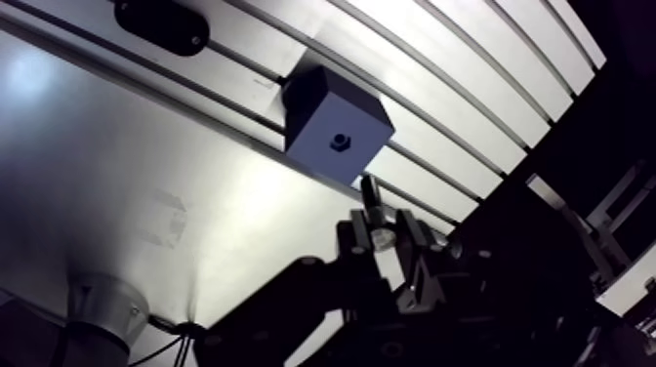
| viewer distance to the bolt near x=369, y=192 | 19.6 cm |
| farther target (the surface at x=515, y=51, the surface at x=39, y=234) | the surface at x=39, y=234 |
| distance from camera to the surface at x=92, y=99 | 35.0 cm |
| the surface at x=245, y=121 z-depth | 39.8 cm |
| farther one between the surface at x=448, y=41 and the surface at x=305, y=218 | the surface at x=305, y=218 |
| the surface at x=202, y=264 z-depth | 51.1 cm |
| point-to-point distance the surface at x=245, y=121–the bolt near x=369, y=192 | 23.8 cm |
